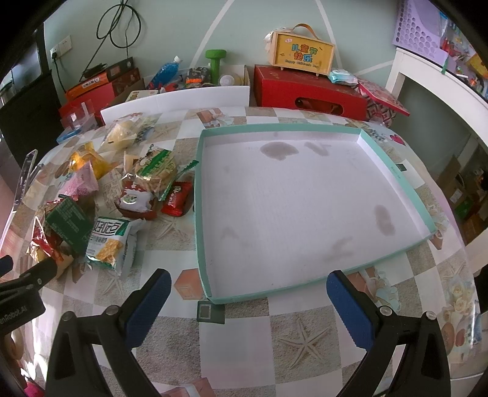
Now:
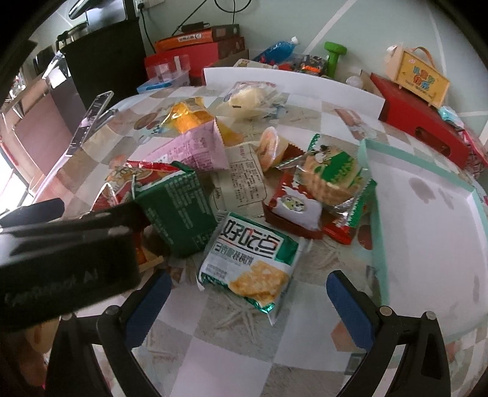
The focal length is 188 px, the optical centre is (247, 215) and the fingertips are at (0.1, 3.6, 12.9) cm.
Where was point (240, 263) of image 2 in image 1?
[101, 243]
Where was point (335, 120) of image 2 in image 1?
[194, 123]
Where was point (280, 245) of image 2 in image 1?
[120, 226]
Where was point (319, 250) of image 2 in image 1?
[159, 226]
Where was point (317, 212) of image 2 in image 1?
[146, 199]
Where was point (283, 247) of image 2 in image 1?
[121, 227]
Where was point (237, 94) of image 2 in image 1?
[111, 132]
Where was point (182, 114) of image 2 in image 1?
[77, 159]
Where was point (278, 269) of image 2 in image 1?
[115, 240]
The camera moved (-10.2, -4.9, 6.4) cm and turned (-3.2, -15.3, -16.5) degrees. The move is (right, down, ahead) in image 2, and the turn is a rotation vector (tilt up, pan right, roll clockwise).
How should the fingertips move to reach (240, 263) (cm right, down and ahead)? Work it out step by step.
Match in image 1: (101, 243)
Lens distortion: too large to triangulate
Estimated depth ≈ 11.9 cm
Right of the camera = (x − centre x) × depth ÷ focal length = (240 − 247) × 11.9 ÷ 188 = -0.4 cm
Down from the camera = (y − centre y) × depth ÷ focal length = (263 − 215) × 11.9 ÷ 188 = 3.0 cm
Offset = (right, down, depth) − fingertips = (-0.4, 3.0, 11.9) − (0.1, 3.6, 12.9) = (-0.5, -0.6, -1.0) cm
Between the fingers? yes
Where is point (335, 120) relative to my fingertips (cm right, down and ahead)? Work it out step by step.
Match in image 1: (194, 123)
Lens distortion: too large to triangulate
Estimated depth ≈ 24.7 cm
Right of the camera ≈ 14.1 cm
Down from the camera ≈ -15.0 cm
Offset = (right, down, depth) − fingertips = (14.1, -15.0, 24.7) − (0.1, 3.6, 12.9) = (14.0, -18.6, 11.8) cm
Between the fingers? no
